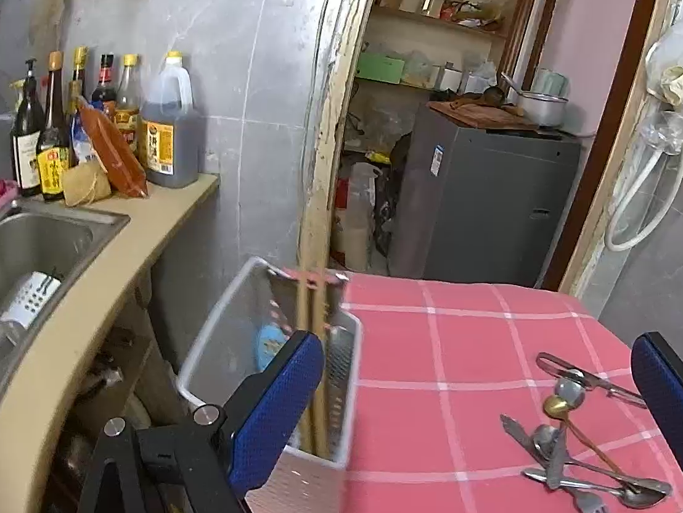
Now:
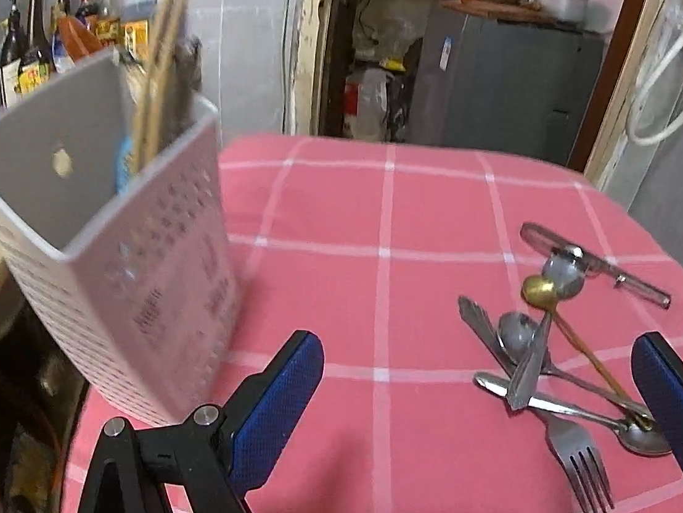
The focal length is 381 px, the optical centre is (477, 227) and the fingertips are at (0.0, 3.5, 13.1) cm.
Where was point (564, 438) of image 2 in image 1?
[586, 503]
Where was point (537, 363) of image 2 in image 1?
[561, 457]
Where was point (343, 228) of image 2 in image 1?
[406, 367]
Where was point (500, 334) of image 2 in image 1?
[534, 441]
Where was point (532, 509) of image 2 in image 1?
out of view
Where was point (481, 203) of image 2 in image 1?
[505, 339]
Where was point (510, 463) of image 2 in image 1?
out of view
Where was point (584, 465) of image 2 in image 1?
out of view
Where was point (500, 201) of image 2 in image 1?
[518, 336]
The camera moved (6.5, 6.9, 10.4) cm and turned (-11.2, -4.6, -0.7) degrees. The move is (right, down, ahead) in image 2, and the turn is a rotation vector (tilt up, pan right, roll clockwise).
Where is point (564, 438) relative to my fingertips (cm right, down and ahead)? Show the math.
Same point in image 1: (586, 503)
Lens distortion: too large to triangulate
Depth ~ 18.2 cm
Right of the camera ~ 4.8 cm
Down from the camera ~ 11.6 cm
Offset = (right, down, depth) - fingertips = (4.8, 11.6, 18.2) - (0.0, 3.5, 13.1) = (4.8, 8.1, 5.1) cm
Between the fingers? no
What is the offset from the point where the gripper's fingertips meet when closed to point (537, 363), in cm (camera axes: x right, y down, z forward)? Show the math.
Same point in image 1: (561, 457)
Lens distortion: too large to triangulate
Depth ~ 22.8 cm
Right of the camera ~ 3.8 cm
Down from the camera ~ 8.6 cm
Offset = (right, down, depth) - fingertips = (3.8, 8.6, 22.8) - (0.0, 3.5, 13.1) = (3.8, 5.1, 9.7) cm
Between the fingers? no
